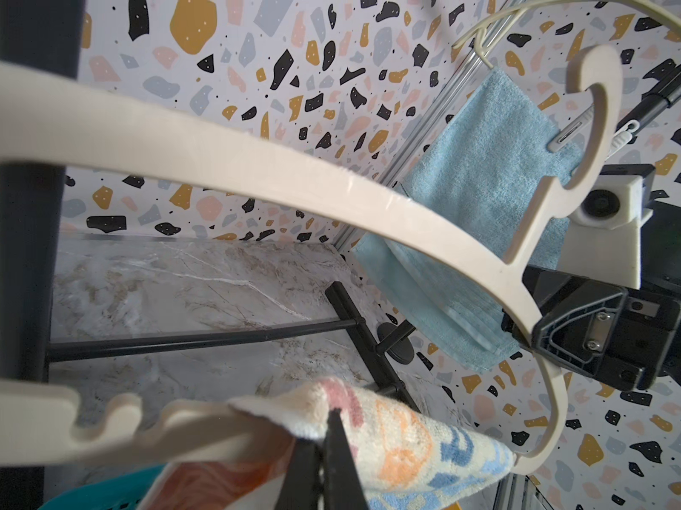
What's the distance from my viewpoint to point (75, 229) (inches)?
roughly 16.7 in

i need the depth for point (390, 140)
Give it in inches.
roughly 32.0 in

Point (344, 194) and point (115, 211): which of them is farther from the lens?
point (115, 211)

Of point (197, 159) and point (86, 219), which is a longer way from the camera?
point (86, 219)

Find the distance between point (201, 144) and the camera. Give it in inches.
roughly 2.6 in

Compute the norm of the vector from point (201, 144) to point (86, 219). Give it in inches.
roughly 20.7 in

